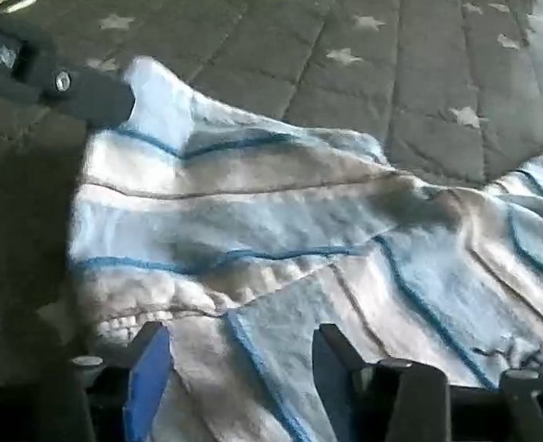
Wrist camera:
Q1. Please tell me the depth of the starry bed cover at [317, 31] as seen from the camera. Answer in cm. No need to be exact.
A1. Close to 37 cm.

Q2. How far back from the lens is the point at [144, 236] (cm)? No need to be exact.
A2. That's 20 cm.

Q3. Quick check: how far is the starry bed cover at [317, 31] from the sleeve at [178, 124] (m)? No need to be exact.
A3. Roughly 0.17 m in a straight line.

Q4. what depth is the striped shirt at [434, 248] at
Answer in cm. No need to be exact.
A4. 22 cm from the camera.

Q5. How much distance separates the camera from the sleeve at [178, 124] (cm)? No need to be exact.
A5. Maybe 24 cm.

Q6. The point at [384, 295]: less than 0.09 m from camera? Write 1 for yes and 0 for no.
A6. 0

